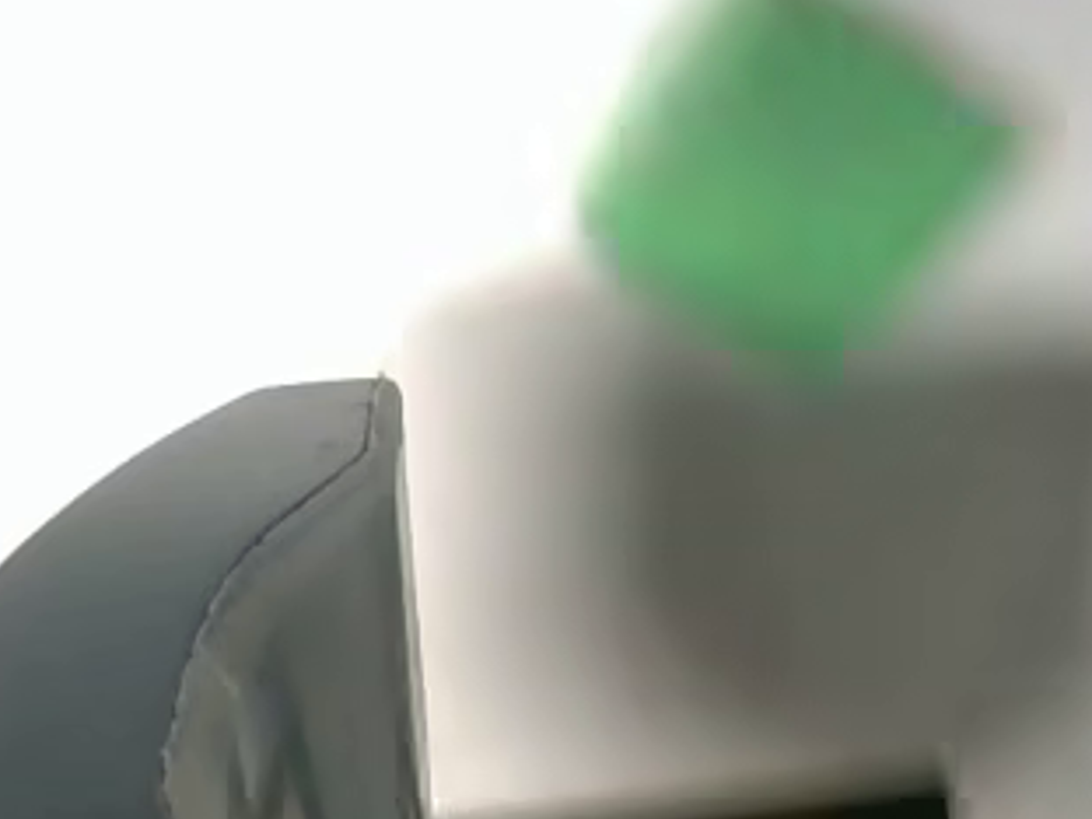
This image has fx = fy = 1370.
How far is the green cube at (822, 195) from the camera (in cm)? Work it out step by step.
True span ≈ 4.4 cm
Opposite edges: (641, 68), (925, 267)
Span in pixels = √((925 - 641)² + (267 - 68)²) = 347 px
Distance from the camera = focal length × true span / span in pixels = 1370 × 4.4 / 347 = 17.4 cm
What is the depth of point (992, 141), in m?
0.166
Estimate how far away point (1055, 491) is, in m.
0.224
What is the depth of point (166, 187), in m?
0.222
